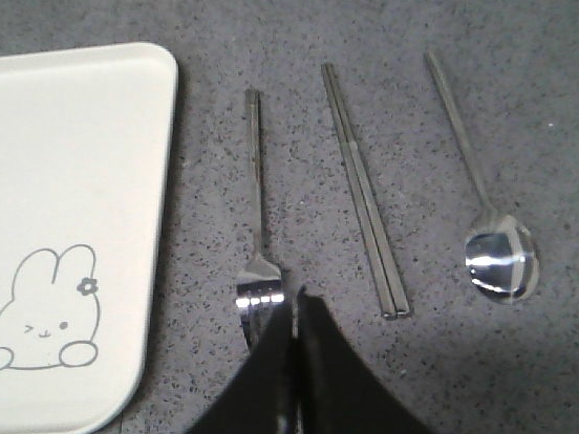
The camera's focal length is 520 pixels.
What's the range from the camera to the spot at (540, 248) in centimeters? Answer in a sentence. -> The z-distance from the camera to the spot at (540, 248) is 27.8 cm.
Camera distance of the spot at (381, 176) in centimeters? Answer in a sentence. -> The z-distance from the camera to the spot at (381, 176) is 31.1 cm.
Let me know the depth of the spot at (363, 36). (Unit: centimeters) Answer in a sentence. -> Relative to the camera, the spot at (363, 36) sits at a depth of 37.0 cm.
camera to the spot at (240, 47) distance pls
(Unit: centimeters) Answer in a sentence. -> From the viewpoint of this photo, the spot at (240, 47) is 37.7 cm away.
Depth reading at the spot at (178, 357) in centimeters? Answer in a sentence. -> The range from the camera to the spot at (178, 357) is 27.0 cm.
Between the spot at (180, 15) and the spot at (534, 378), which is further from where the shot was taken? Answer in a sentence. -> Seen from the camera, of the spot at (534, 378) and the spot at (180, 15) the further one is the spot at (180, 15).
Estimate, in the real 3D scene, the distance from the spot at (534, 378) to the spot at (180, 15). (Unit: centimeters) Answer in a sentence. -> Measured point to point, the spot at (534, 378) and the spot at (180, 15) are 34.5 cm apart.
